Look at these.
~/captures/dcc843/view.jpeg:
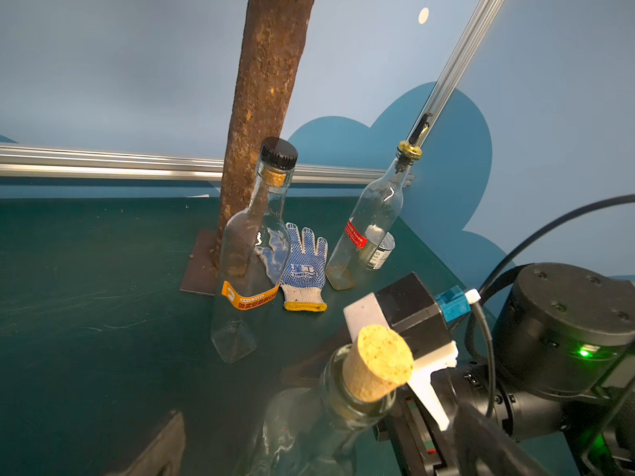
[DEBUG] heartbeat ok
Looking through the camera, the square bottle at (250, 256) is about 241 mm away.
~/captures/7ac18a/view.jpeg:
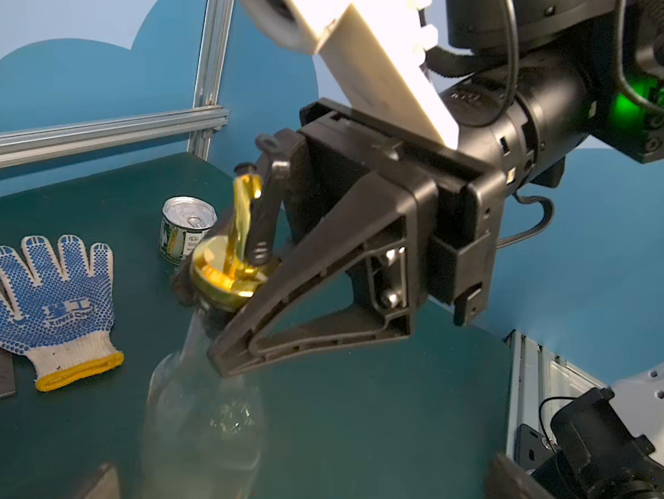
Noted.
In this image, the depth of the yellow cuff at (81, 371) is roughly 340 mm.
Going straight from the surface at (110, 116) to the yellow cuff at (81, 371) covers 415 mm.
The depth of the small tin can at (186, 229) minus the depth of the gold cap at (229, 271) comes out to 357 mm.
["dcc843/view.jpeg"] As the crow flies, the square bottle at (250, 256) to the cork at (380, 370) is 163 mm.
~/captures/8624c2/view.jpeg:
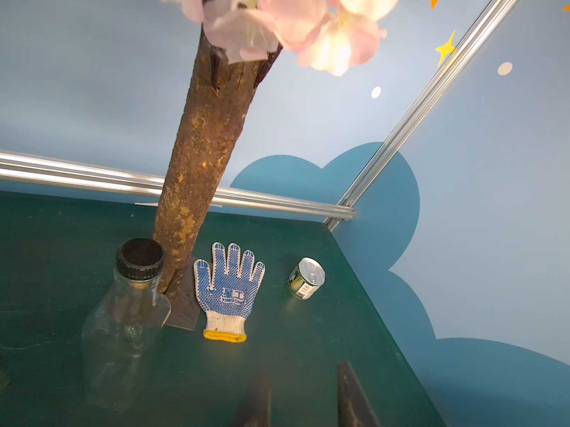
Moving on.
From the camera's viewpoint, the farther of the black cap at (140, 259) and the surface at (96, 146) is the surface at (96, 146).
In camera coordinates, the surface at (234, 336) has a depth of 410 mm.
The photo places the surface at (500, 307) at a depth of 474 mm.
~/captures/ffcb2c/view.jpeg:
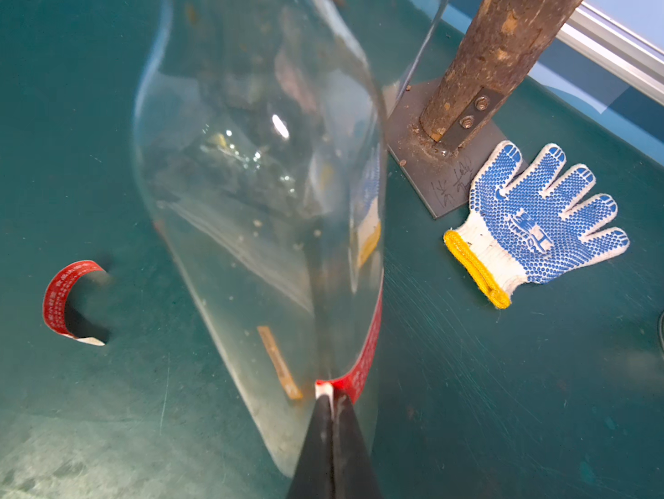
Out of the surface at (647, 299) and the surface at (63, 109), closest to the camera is the surface at (63, 109).
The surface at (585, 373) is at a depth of 273 mm.
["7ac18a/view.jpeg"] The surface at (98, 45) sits 524 mm from the camera.
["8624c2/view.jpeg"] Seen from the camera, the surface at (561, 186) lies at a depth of 423 mm.
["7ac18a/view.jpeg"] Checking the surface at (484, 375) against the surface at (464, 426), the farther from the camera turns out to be the surface at (484, 375).
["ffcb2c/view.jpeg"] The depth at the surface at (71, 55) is 282 mm.
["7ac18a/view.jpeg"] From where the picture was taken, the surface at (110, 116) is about 591 mm away.
